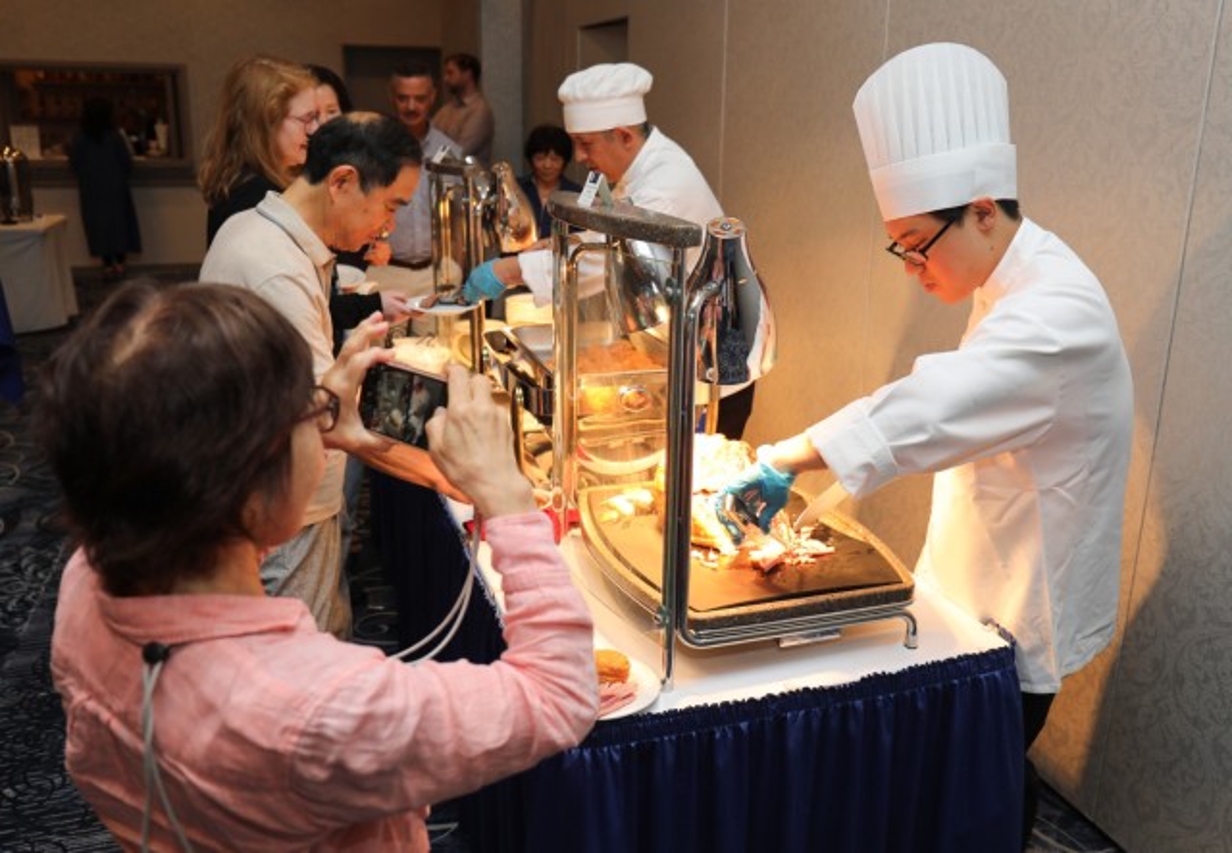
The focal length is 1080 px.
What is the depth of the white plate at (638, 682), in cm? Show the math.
Edge pixels: (636, 660), (603, 720)
Actual span ≈ 7.8 cm
Apparent span = √((636 - 603)² + (720 - 660)²) = 68 px
Depth = focal length × actual span / apparent span = 1080 × 7.8 / 68 = 123.9 cm
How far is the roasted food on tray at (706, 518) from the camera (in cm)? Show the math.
Edge pixels: (695, 434), (800, 564)
Actual span ≈ 21.9 cm
Apparent span = √((800 - 695)² + (564 - 434)²) = 167 px
Depth = focal length × actual span / apparent span = 1080 × 21.9 / 167 = 141.6 cm
